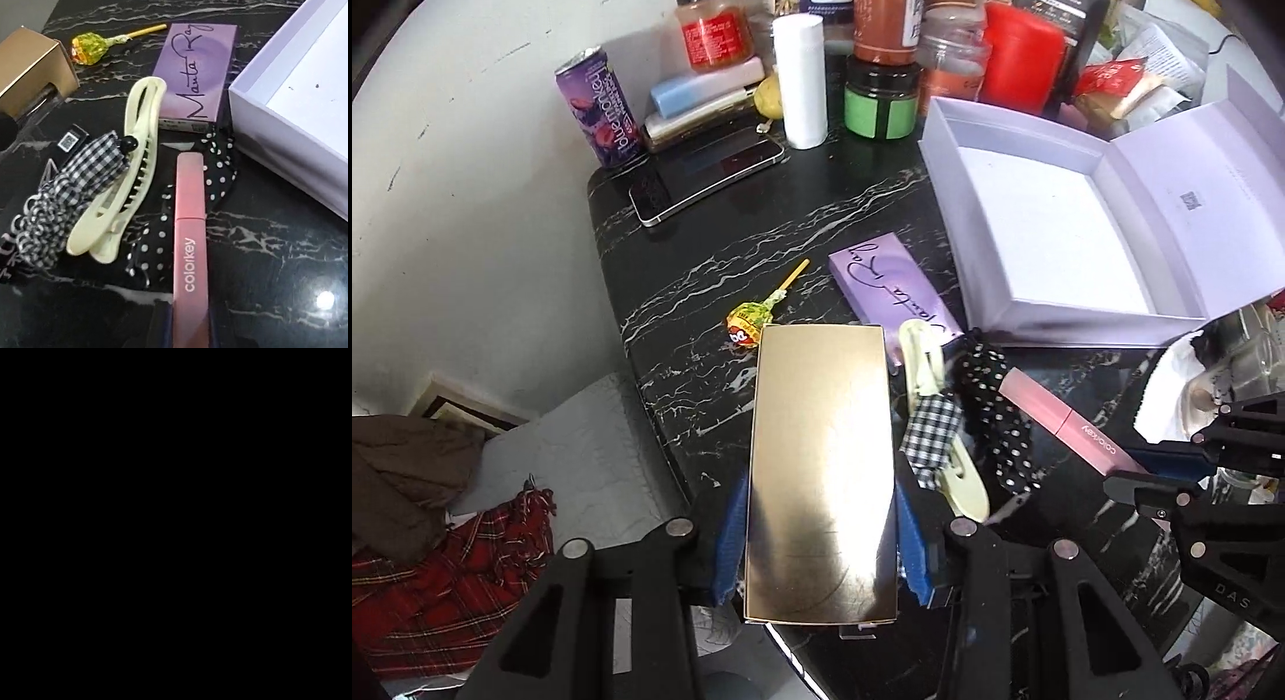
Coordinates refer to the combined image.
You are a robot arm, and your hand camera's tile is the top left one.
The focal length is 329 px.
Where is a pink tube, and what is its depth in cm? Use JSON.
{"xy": [191, 255], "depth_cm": 12.4}
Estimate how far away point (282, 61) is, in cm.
17.4
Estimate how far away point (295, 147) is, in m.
0.147
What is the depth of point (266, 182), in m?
0.189
